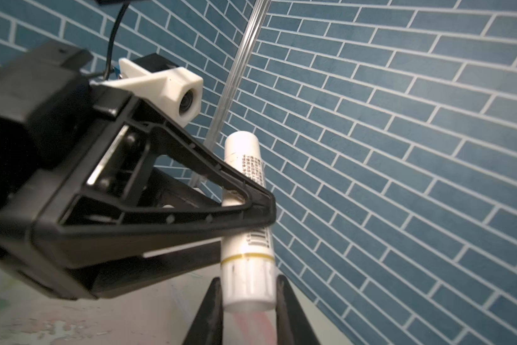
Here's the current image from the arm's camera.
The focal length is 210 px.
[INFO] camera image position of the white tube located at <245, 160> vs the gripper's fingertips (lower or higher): higher
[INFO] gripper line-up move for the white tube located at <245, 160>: 0.001 m right and 0.036 m up
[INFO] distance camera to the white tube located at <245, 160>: 0.121 m
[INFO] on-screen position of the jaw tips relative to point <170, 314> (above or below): above
